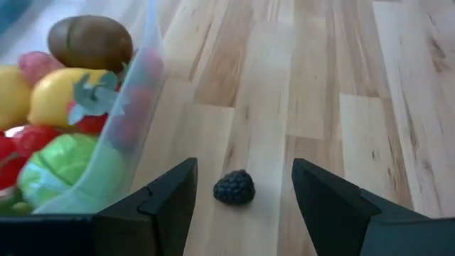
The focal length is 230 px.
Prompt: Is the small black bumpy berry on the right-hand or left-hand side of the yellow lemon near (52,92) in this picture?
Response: right

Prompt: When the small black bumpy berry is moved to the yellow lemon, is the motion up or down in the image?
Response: up

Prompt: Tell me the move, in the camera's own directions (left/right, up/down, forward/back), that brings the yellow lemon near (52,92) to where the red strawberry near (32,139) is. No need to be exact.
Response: 7 millimetres to the left; 31 millimetres down; 8 millimetres back

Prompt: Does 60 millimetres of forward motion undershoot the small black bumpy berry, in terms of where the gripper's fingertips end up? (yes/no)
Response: no

